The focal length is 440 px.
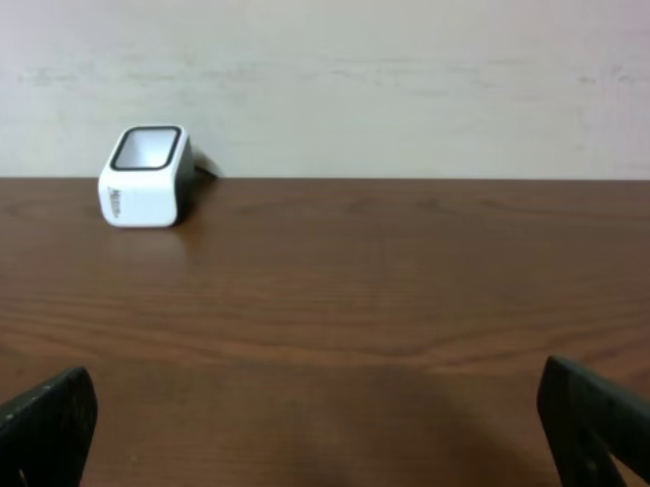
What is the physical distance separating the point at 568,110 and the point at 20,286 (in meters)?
0.632

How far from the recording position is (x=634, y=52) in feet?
1.647

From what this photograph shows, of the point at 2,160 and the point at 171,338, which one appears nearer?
the point at 171,338

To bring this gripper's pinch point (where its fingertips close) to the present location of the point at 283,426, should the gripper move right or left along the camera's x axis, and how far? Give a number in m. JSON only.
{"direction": "left", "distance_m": 0.023}

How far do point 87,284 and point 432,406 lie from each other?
0.324 metres

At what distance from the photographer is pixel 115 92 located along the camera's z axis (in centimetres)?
56.4

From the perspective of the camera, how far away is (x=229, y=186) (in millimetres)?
592

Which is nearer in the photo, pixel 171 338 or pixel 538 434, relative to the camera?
pixel 538 434

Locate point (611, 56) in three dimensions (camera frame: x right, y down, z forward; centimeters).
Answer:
(32.6, -21.4, 50.6)

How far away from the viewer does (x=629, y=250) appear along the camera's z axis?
443 mm

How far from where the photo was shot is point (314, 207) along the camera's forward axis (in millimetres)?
532

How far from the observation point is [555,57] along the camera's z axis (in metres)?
0.510

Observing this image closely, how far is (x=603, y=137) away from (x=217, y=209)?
0.485 meters

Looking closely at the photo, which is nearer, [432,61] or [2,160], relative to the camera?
[432,61]

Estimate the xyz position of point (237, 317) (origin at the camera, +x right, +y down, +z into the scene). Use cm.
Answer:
(-7.3, 6.2, 36.5)

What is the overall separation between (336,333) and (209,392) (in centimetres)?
10.6

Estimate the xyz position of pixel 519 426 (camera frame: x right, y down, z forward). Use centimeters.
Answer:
(12.0, 11.4, 27.6)

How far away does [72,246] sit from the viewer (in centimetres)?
46.4

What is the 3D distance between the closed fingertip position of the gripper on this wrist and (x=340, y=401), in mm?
211

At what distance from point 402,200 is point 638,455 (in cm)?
48.1

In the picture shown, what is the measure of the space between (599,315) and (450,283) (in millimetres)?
119

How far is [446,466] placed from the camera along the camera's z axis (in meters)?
0.254

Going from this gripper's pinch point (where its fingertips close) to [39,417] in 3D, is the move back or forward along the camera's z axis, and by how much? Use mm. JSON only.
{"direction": "back", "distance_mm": 20}

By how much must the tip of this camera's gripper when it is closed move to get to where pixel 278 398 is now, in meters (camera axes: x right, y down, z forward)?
(-0.028, 0.070, 0.201)

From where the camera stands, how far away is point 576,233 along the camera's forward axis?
0.472 meters

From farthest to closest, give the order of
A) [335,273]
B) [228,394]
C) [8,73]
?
[8,73]
[335,273]
[228,394]

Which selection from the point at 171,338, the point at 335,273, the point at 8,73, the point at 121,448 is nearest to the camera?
the point at 121,448
